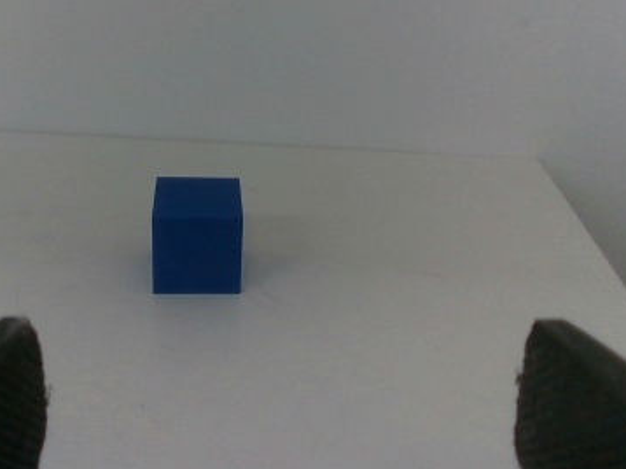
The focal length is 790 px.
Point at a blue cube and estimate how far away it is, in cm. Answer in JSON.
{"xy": [196, 212], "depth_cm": 43.4}
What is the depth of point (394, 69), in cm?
63.5
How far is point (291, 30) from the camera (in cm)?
62.8
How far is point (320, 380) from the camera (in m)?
0.389
